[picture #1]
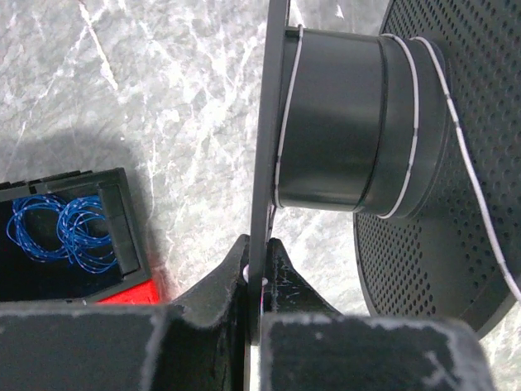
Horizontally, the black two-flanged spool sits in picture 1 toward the right.
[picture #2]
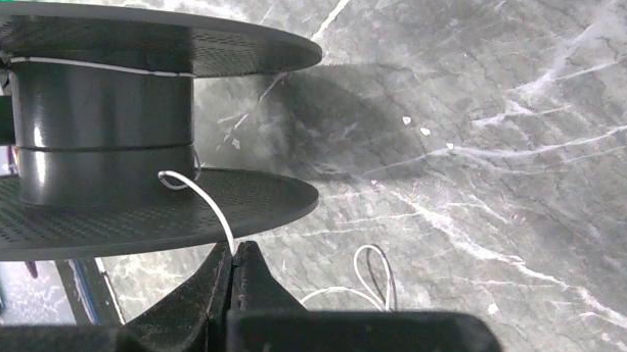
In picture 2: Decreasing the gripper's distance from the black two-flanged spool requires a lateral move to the left.
